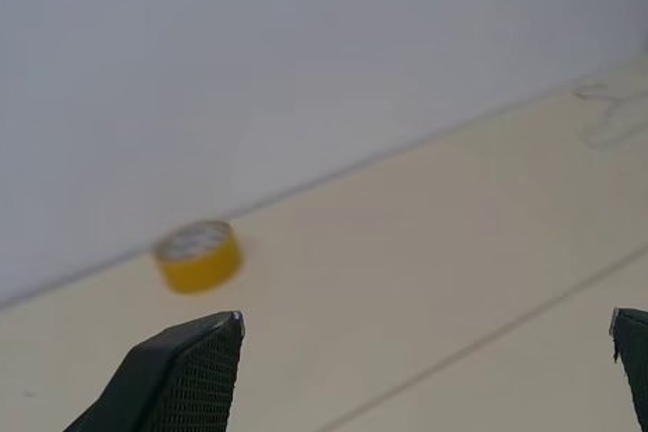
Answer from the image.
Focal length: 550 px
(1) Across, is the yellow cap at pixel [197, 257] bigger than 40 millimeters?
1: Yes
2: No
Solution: 1
